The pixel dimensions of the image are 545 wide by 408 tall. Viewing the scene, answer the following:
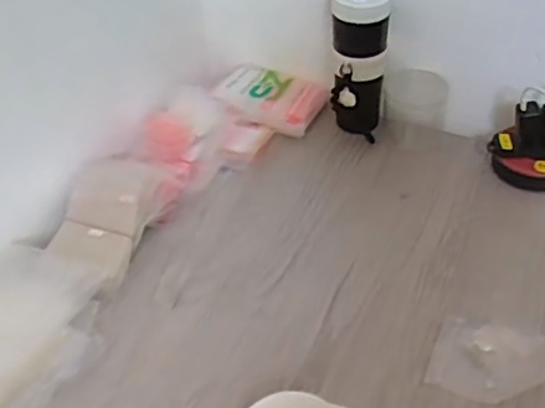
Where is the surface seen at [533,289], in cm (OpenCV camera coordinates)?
(33.0, 10.8, 87.4)

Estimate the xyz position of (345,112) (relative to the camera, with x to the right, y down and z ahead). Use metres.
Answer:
(0.113, -0.141, 1.059)

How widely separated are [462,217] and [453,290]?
0.129 metres

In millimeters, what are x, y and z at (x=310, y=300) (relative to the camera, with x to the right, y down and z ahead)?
(49, 116, 868)

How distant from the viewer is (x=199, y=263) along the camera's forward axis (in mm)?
911

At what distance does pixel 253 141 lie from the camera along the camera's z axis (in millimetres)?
1067

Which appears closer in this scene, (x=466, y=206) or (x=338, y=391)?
(x=338, y=391)

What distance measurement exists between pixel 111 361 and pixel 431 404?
1.158 ft

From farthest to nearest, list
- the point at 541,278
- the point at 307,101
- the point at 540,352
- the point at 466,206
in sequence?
the point at 307,101 → the point at 466,206 → the point at 541,278 → the point at 540,352

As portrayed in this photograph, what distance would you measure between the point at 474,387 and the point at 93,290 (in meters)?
0.442

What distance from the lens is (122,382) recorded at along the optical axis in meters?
0.801

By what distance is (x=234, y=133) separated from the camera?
42.07 inches

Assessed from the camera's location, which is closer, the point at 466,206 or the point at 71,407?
the point at 71,407

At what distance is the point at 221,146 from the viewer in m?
1.052

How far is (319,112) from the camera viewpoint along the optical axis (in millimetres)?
1107

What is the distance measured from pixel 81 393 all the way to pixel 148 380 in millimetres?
69

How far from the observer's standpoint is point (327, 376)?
0.800 meters

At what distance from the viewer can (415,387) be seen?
2.565 ft

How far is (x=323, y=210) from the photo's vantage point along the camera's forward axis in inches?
38.50

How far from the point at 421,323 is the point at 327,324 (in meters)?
0.116

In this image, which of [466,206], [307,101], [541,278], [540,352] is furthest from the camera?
[307,101]

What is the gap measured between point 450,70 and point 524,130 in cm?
14.7
